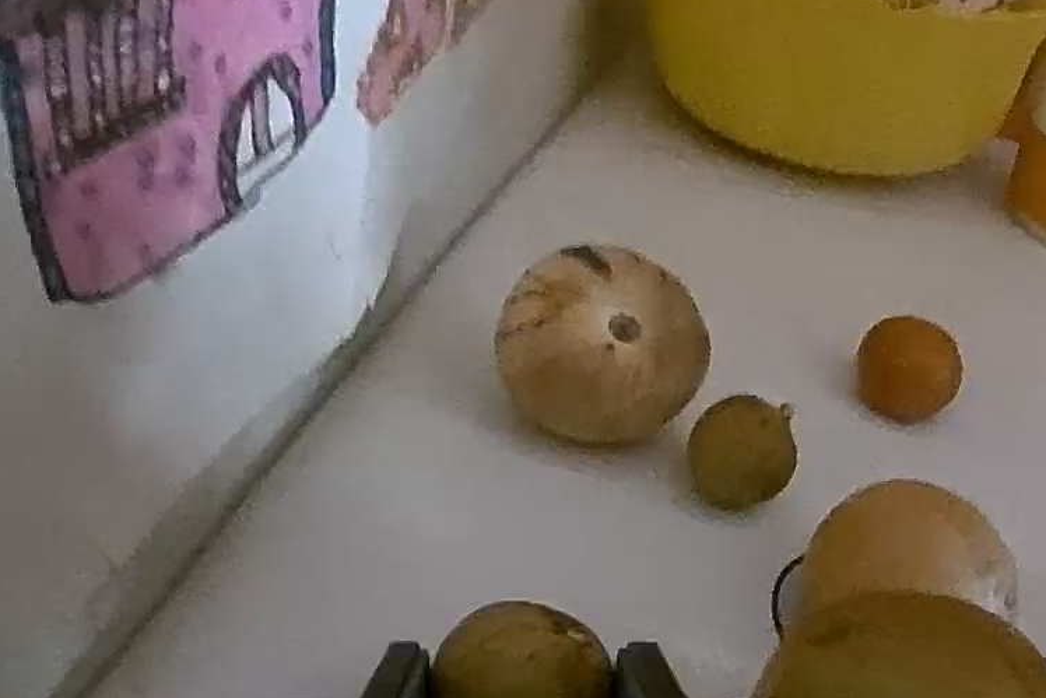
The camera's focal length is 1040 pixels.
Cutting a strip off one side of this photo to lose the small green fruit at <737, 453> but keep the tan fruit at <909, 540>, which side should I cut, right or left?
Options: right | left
left

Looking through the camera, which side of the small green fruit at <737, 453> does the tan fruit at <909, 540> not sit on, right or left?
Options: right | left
left

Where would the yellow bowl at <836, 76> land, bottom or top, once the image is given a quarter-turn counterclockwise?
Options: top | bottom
top

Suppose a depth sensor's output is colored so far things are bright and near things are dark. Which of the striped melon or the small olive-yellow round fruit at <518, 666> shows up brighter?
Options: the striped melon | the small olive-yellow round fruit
the striped melon

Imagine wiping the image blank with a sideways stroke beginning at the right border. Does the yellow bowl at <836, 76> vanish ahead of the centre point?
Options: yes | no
yes

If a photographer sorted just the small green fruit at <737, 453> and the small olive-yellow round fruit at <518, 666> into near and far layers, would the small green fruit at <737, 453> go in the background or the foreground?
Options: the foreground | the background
the background

